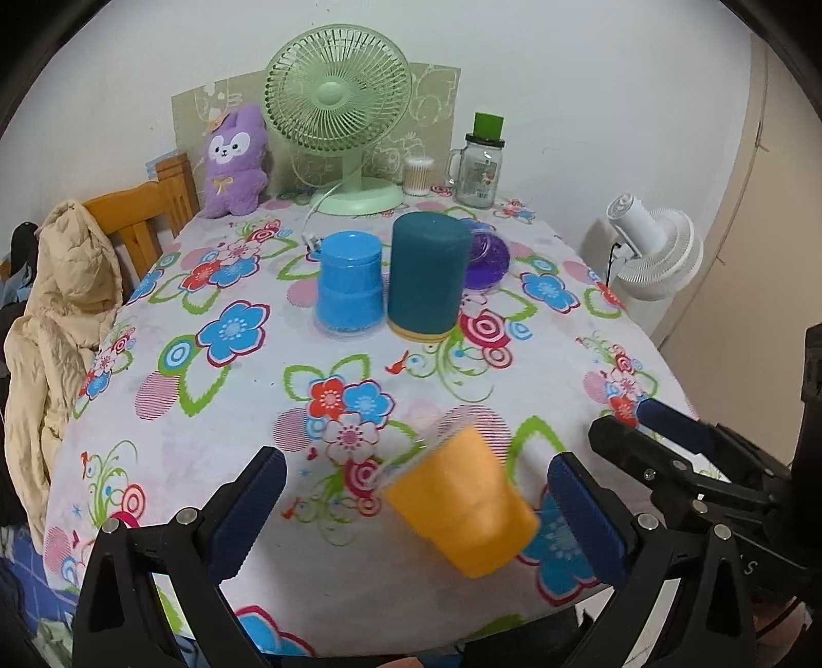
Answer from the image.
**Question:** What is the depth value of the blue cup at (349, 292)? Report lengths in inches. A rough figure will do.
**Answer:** ~10 in

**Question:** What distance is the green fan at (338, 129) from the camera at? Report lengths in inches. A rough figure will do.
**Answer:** ~14 in

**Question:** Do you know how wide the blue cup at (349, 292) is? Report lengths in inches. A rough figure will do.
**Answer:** ~2 in

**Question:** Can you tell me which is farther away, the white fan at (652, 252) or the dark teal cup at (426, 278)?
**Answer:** the white fan

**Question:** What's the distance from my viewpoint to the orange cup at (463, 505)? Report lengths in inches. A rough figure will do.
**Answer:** ~6 in

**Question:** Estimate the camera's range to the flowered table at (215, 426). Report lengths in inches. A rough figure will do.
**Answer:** ~9 in

